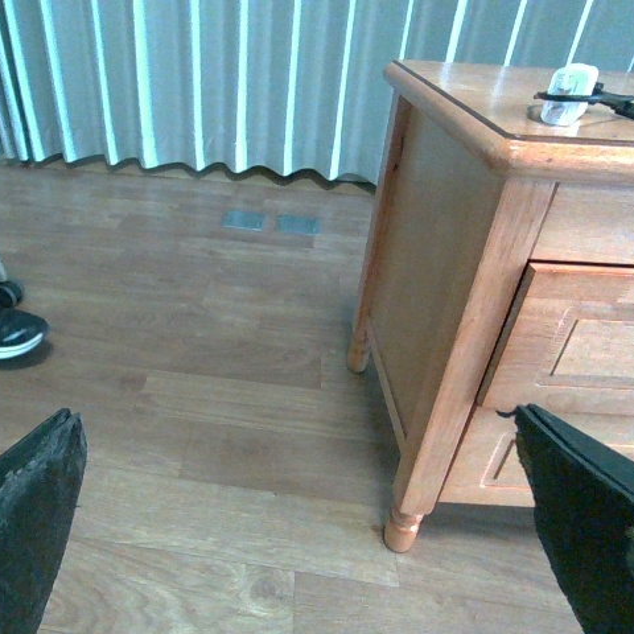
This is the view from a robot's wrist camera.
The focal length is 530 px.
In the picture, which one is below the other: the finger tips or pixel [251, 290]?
the finger tips
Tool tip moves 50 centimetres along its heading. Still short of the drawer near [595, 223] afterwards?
nope
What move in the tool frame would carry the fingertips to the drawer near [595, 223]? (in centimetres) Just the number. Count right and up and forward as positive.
(26.0, -6.6, 30.4)
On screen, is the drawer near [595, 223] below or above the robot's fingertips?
above
